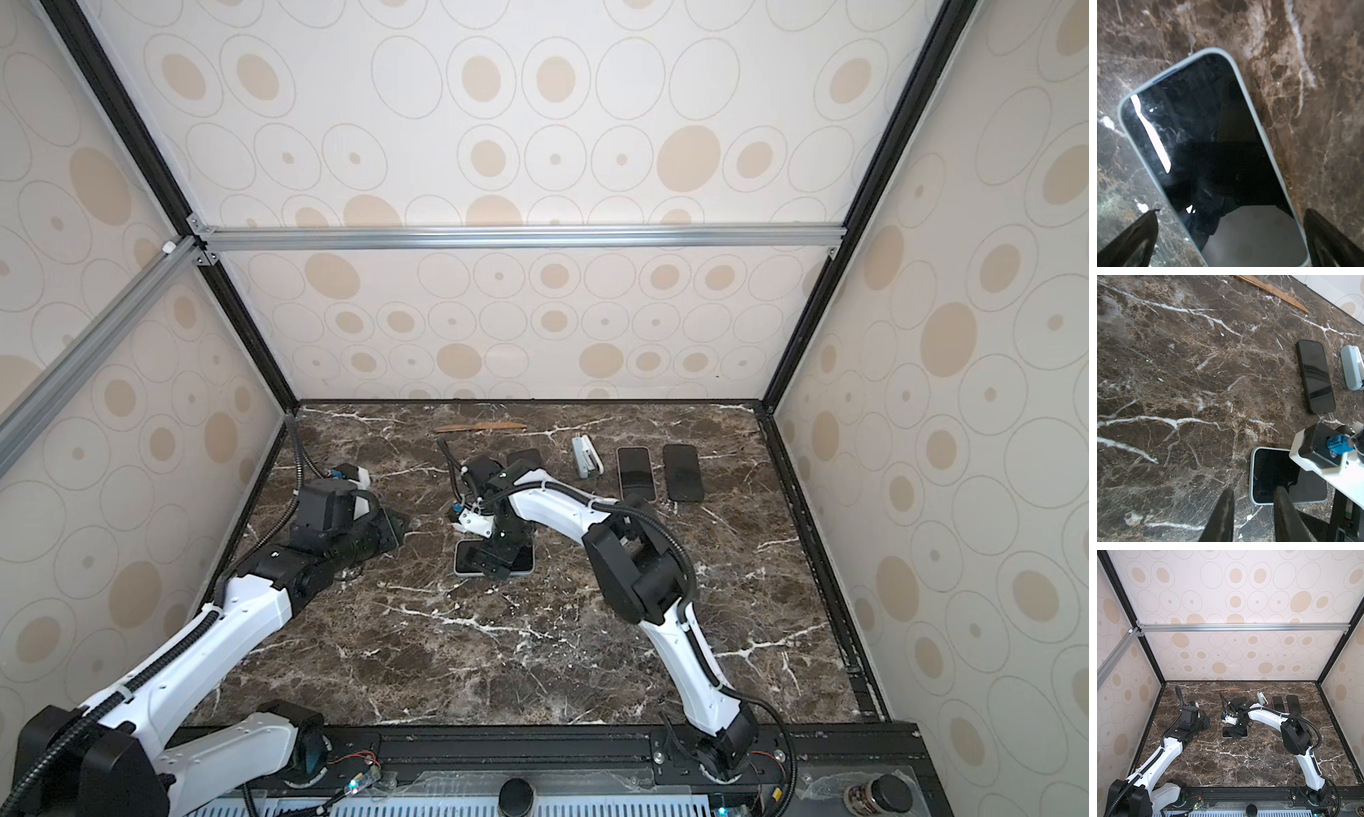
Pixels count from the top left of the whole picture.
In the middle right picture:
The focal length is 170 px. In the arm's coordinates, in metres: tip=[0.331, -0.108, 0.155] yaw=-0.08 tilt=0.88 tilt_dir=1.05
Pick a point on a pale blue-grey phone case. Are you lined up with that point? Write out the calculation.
Pale blue-grey phone case: pixel (1251, 478)
Spot straight below the gripper: (1198, 477)
Offset right in the image ~ 0.073 m
Offset up in the image ~ -0.004 m
Image right, in the arm's axes = (cos(yaw), sin(yaw)) = (cos(-0.08), sin(-0.08)) = (0.997, -0.080)
Image up, in the arm's axes = (-sin(yaw), cos(yaw)) = (0.080, 0.997)
Move = offset right * image right + offset up * image up = 0.073 * (0.997, -0.080) + (-0.004) * (0.080, 0.997) = (0.072, -0.010) m
Target = tip + move = (0.331, -0.108) + (0.072, -0.010) = (0.403, -0.118) m
Distance to move = sqrt(0.072**2 + (-0.010)**2) = 0.073 m
Lined up (within 0.02 m)? 0.073 >= 0.02, so no
